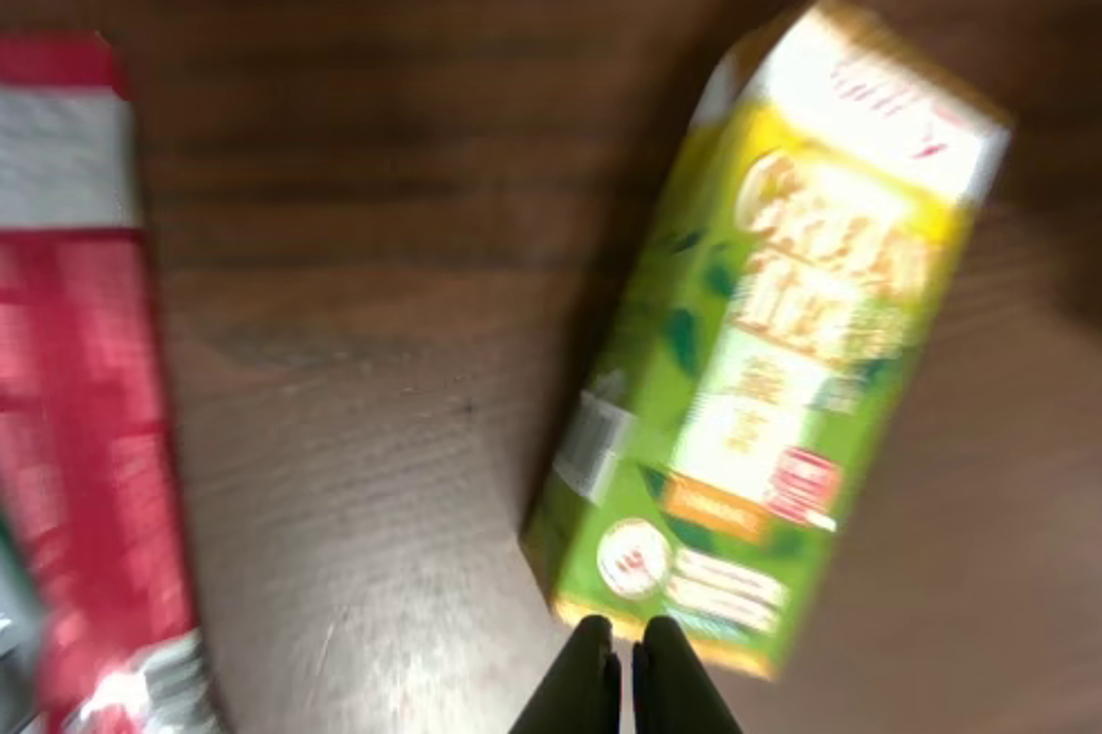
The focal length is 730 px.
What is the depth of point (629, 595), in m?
0.148
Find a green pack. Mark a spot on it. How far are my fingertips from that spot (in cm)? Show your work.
Where the fingertips would meet: pixel (613, 656), depth ≈ 9.5 cm
Green pack: pixel (831, 173), depth ≈ 14.9 cm
Ahead = object depth - fingertip depth = 14.9 - 9.5 = 5.4 cm
Right of the fingertips ≈ 4.4 cm
Down from the fingertips ≈ -8.0 cm
Distance = sqrt(ahead^2 + right^2 + down^2) = sqrt(5.4^2 + 4.4^2 + (-8.0)^2) = 10.6 cm
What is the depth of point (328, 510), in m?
0.164
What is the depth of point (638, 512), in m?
0.148
